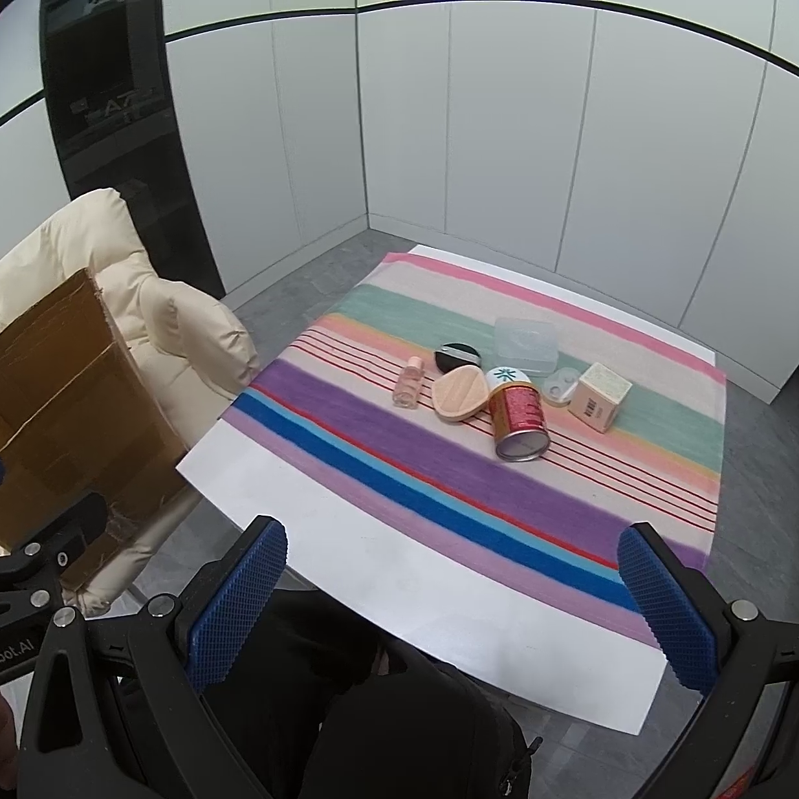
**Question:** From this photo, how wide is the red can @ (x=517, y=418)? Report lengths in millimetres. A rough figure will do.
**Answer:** 50 mm

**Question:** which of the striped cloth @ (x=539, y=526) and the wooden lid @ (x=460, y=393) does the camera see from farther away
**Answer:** the wooden lid

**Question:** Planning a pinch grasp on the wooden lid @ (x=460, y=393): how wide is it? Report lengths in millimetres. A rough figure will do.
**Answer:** 63 mm

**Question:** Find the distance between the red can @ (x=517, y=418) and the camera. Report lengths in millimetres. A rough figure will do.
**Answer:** 373 mm

